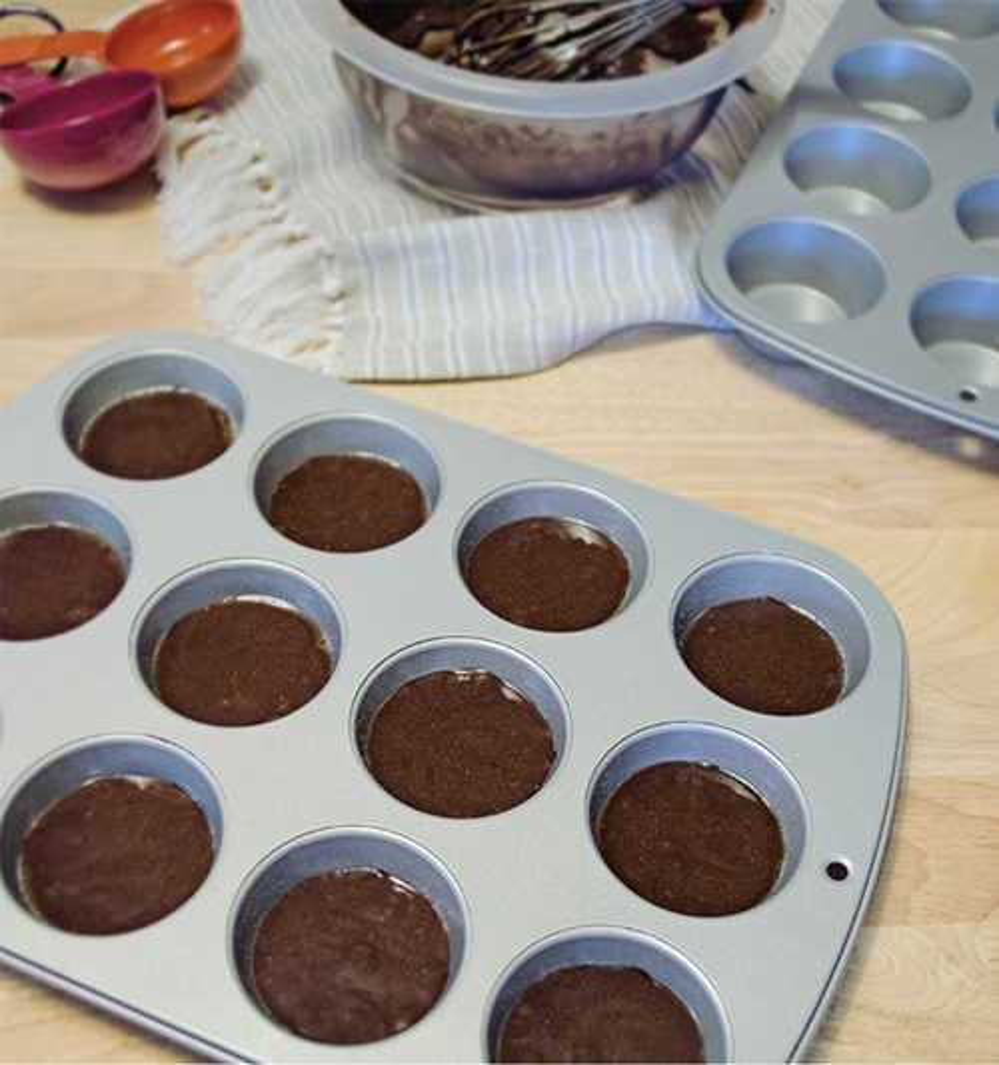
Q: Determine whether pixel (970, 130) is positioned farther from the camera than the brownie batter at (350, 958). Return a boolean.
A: True
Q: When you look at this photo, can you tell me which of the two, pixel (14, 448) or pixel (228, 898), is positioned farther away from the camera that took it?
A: Pixel (14, 448)
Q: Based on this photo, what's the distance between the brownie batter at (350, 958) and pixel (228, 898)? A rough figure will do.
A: 4 centimeters
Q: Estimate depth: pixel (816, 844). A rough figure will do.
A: 64 centimeters
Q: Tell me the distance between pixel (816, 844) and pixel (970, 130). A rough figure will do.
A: 38 centimeters
